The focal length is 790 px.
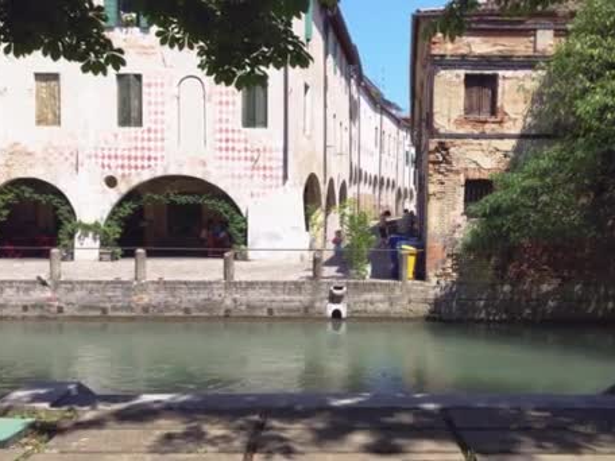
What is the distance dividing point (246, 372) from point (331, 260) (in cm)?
1012

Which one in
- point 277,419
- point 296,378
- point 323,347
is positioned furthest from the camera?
point 323,347

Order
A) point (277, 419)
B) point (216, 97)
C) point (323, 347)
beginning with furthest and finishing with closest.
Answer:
point (216, 97) > point (323, 347) > point (277, 419)

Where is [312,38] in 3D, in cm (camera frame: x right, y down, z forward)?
(15, -584, 2403)

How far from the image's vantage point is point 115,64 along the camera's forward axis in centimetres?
637

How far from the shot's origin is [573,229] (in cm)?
1599

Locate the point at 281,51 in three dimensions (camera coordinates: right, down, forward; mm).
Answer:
(-195, -1331, 5894)

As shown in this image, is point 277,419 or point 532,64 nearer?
point 277,419

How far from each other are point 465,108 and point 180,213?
12.6 metres

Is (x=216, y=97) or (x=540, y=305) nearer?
(x=540, y=305)

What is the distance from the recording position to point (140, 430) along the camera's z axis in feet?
18.1

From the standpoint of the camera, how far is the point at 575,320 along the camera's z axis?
56.1 feet

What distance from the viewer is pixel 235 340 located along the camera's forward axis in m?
15.9

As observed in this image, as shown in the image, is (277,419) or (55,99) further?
(55,99)

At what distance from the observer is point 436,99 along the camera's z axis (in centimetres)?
1733

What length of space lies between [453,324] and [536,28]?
673 centimetres

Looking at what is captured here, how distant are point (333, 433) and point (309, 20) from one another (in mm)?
18683

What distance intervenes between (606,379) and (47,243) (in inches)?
714

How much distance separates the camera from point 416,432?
5452 millimetres

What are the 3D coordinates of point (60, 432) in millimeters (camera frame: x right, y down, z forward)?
(-1687, 1376, 5458)

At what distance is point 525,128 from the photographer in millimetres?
17253

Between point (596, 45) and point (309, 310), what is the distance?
8.07 m

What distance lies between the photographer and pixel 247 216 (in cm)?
2286
